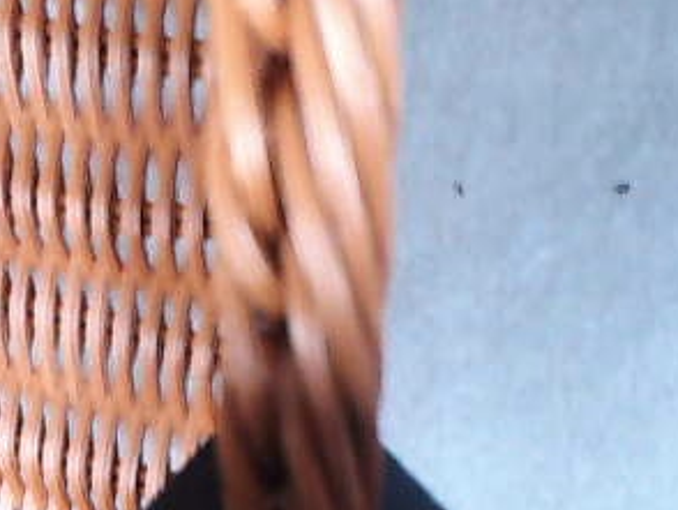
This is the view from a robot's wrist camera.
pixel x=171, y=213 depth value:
176 mm
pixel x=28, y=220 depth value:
187 mm
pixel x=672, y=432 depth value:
345 mm
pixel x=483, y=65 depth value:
353 mm
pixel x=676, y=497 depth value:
345 mm
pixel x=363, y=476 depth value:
91 mm
